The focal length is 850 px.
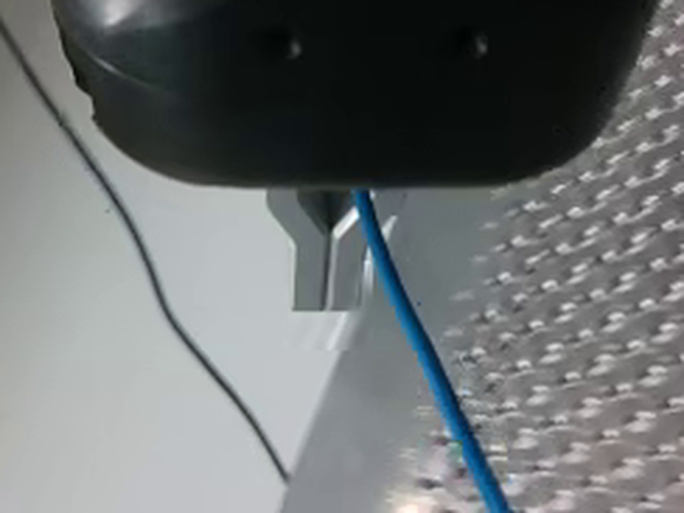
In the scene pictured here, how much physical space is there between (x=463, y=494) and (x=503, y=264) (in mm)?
109

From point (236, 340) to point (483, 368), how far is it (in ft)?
2.97

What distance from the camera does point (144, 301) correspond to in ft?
4.47

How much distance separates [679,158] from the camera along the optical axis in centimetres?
40.5

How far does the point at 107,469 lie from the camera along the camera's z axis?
1.22 m

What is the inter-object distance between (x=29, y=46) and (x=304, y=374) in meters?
1.14

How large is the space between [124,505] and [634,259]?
0.97 metres

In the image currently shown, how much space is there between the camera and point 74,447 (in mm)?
1262

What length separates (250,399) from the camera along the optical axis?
119.6 centimetres

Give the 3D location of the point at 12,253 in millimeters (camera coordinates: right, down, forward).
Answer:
(-613, -5, 1539)

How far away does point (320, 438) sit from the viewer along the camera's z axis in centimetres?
38.9

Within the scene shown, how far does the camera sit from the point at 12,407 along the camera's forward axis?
4.420 feet

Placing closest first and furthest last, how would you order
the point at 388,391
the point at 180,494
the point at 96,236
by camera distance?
the point at 388,391
the point at 180,494
the point at 96,236

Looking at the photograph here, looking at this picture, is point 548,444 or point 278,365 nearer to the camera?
point 548,444

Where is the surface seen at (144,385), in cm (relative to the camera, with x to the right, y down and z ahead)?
(-30.0, 19.7, 127.4)

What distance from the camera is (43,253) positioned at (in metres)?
1.51

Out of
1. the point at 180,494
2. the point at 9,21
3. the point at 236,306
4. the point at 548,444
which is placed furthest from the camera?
the point at 9,21

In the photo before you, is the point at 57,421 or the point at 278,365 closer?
the point at 278,365

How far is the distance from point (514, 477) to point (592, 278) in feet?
0.31

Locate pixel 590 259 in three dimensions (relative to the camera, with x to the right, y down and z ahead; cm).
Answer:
(11.0, 0.1, 39.2)

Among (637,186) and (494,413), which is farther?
(637,186)

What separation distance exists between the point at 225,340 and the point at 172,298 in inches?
5.42

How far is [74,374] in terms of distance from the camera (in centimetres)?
133.6
